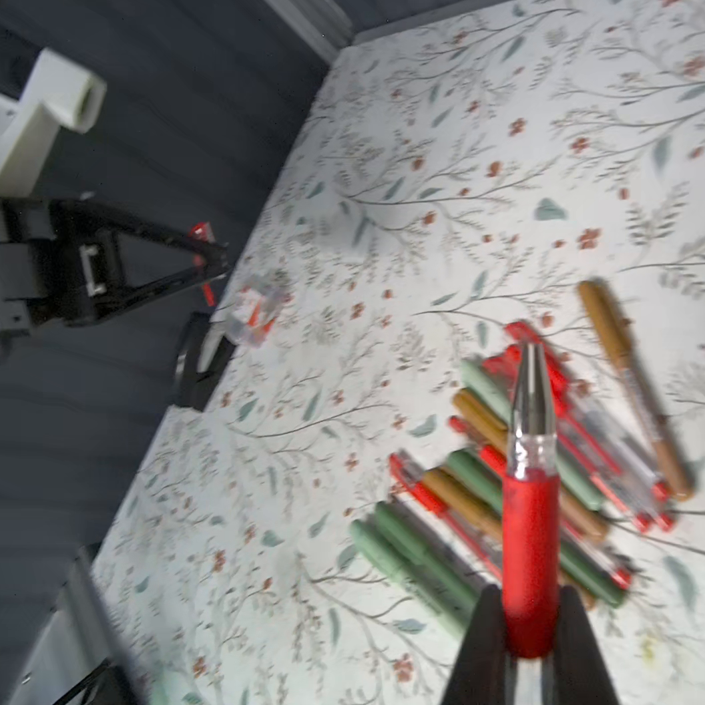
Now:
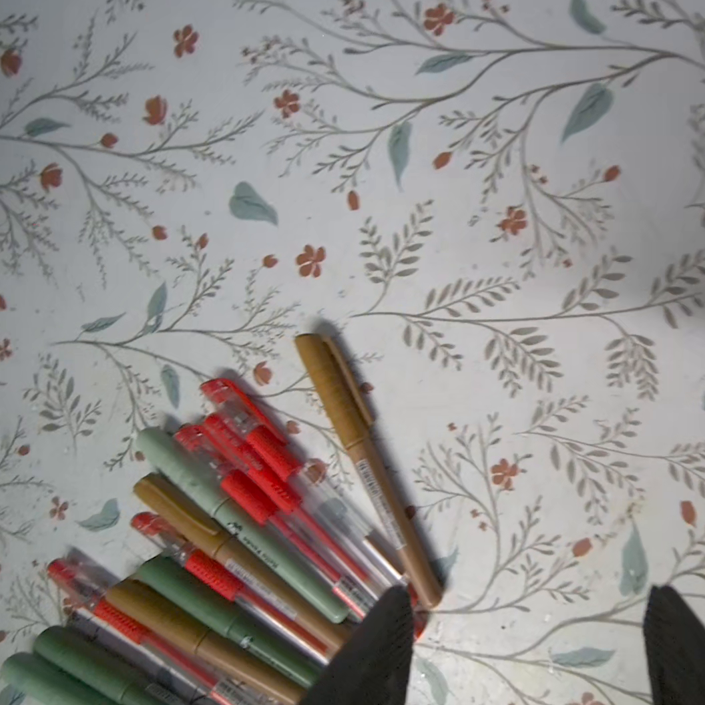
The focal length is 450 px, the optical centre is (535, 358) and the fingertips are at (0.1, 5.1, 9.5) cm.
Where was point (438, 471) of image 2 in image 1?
[689, 384]
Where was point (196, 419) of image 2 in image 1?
[496, 354]
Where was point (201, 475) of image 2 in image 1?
[499, 386]
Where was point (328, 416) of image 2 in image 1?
[599, 344]
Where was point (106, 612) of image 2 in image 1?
[420, 490]
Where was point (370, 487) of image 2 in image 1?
[627, 399]
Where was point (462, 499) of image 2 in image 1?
out of view
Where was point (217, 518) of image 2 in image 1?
[506, 419]
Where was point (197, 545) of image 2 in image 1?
[490, 439]
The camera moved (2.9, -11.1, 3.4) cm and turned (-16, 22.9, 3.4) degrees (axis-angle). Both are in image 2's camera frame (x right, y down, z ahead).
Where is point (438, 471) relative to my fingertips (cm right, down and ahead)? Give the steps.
In image 1: (689, 384)
Lens distortion: small
Corrected for the turn = (689, 384) rotated by (16, -22.9, -3.4) degrees = (501, 253)
Parallax in y = 253 - 471 = -218 px
Pixels from centre = 253 - 358 = -105 px
Depth = (focal length * move down - pixels from centre * move ahead) / parallax = (450 * (-11.1) - (-105) * 3.4) / (-218) = (-4995 - (-357)) / (-218) = -4638 / (-218) = 21.3 cm
Right of the camera: about -4.6 cm
Down from the camera: about 5.0 cm
Offset = (right, down, depth) - fingertips = (-4.6, 5.0, 21.3) - (0.1, 5.1, 9.5) = (-4.7, -0.1, 11.8) cm
Would the fingertips close on that exact spot? no
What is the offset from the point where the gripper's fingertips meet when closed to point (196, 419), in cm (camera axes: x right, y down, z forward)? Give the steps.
In image 1: (496, 354)
Lens distortion: small
Corrected for the turn = (496, 354) rotated by (16, -22.9, -3.4) degrees = (285, 223)
Parallax in y = 223 - 419 = -196 px
Pixels from centre = 223 - 358 = -135 px
Depth = (focal length * move down - pixels from centre * move ahead) / parallax = (450 * (-11.1) - (-135) * 3.4) / (-196) = (-4995 - (-459)) / (-196) = -4536 / (-196) = 23.1 cm
Right of the camera = (x - centre x) * depth / focal length = (196 - 535) * 23.1 / 450 = -17.4 cm
Down from the camera = (y - centre y) * depth / focal length = (419 - 358) * 23.1 / 450 = 3.1 cm
Offset = (right, down, depth) - fingertips = (-17.4, 3.1, 23.1) - (0.1, 5.1, 9.5) = (-17.5, -2.0, 13.6) cm
Would the fingertips close on that exact spot? no
